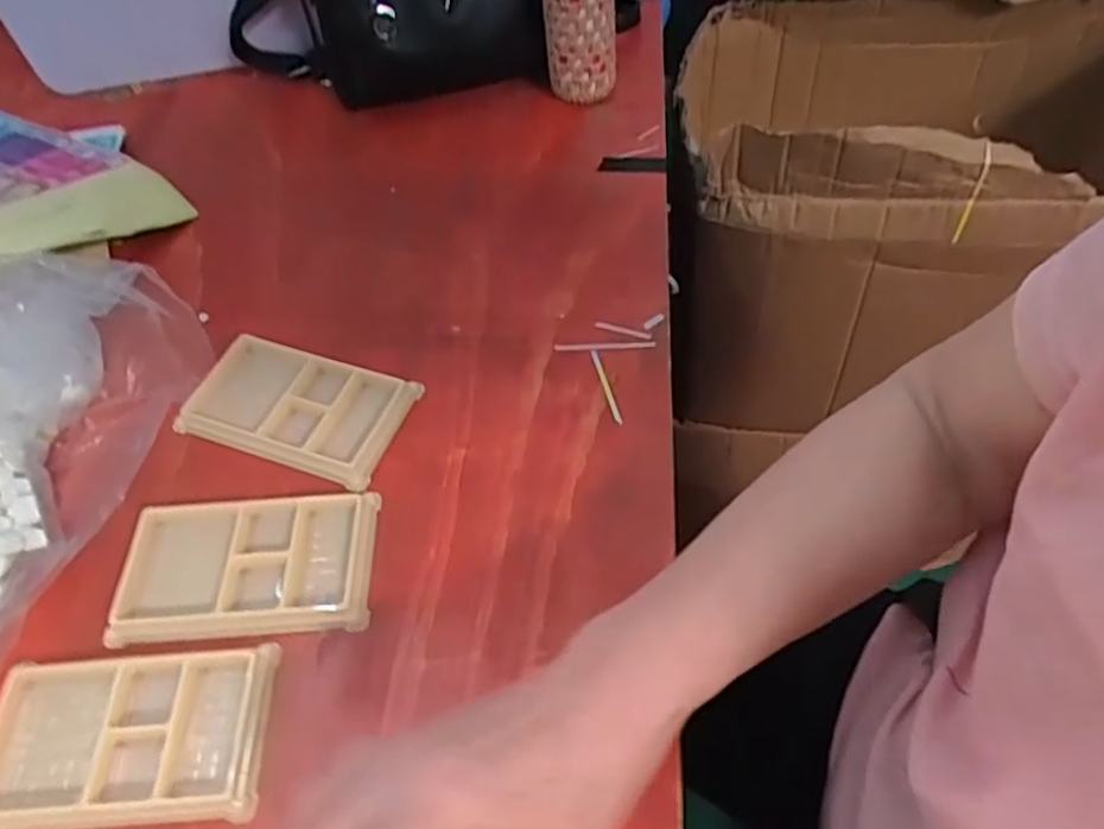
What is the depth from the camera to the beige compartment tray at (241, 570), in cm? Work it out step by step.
Edge pixels: (119, 578), (372, 561)
Physical size across the line of sight: about 14.0 cm
Apparent size = sqrt((372 - 119)^2 + (578 - 561)^2) = 254 px
Focal length: about 770 px
Depth = focal length * physical size / apparent size = 770 * 14.0 / 254 = 42.4 cm
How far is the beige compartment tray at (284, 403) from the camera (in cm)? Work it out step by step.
Edge pixels: (205, 376), (391, 439)
Physical size across the line of sight: about 12.3 cm
Apparent size = sqrt((391 - 205)^2 + (439 - 376)^2) = 196 px
Depth = focal length * physical size / apparent size = 770 * 12.3 / 196 = 48.3 cm
